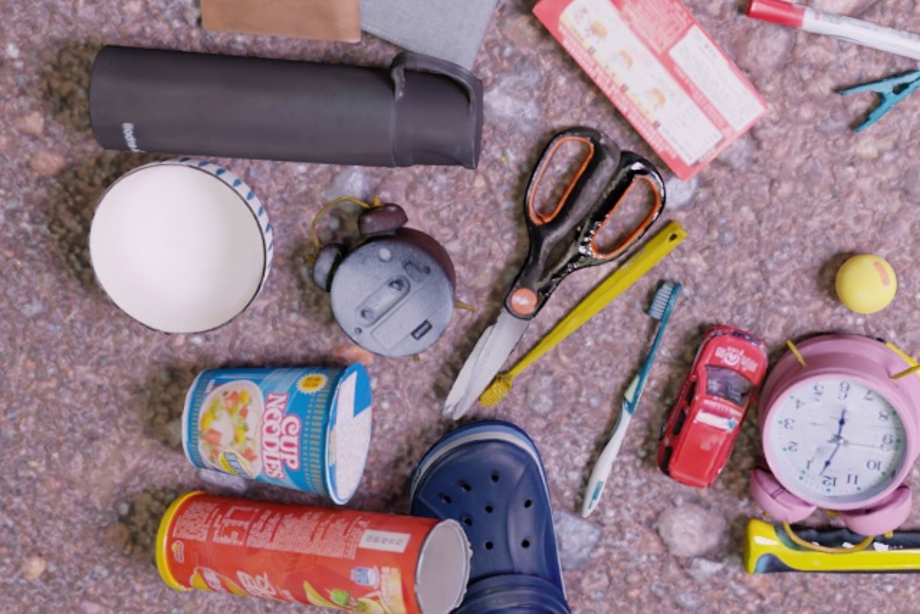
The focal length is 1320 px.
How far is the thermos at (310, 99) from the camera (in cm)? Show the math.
Opposite edges: (89, 104), (482, 112)
Physical size across the line of sight ≈ 25.2 cm
Size in the image = sqrt((482 - 89)^2 + (112 - 104)^2) = 393 px
Depth = focal length * physical size / size in the image = 1320 * 25.2 / 393 = 84.6 cm
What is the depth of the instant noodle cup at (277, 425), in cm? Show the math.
Opposite edges: (182, 433), (370, 433)
Physical size across the line of sight ≈ 13.0 cm
Size in the image = 370 - 182 = 188 px
Depth = focal length * physical size / size in the image = 1320 * 13.0 / 188 = 91.3 cm
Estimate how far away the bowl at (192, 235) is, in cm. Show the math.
Opposite edges: (88, 247), (273, 247)
Physical size across the line of sight ≈ 12.4 cm
Size in the image = 273 - 88 = 185 px
Depth = focal length * physical size / size in the image = 1320 * 12.4 / 185 = 88.5 cm
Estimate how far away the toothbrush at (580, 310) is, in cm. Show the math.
Opposite edges: (481, 404), (681, 226)
Physical size across the line of sight ≈ 18.7 cm
Size in the image = sqrt((681 - 481)^2 + (404 - 226)^2) = 268 px
Depth = focal length * physical size / size in the image = 1320 * 18.7 / 268 = 92.1 cm
